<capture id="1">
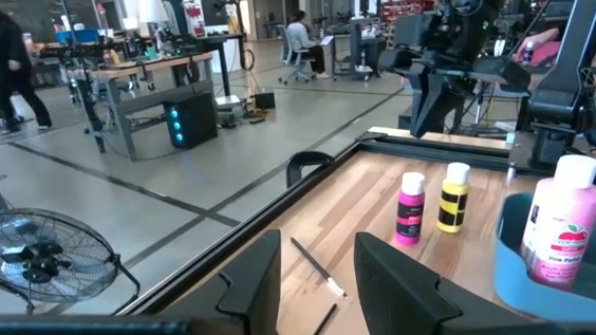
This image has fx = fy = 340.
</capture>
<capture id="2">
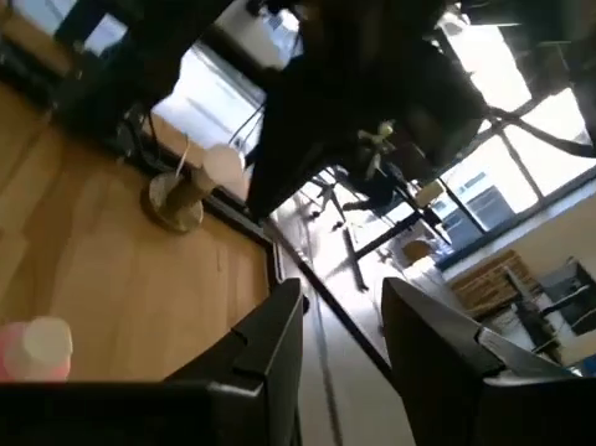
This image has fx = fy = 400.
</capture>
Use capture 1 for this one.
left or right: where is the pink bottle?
Right.
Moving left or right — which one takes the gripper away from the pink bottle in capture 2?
Right.
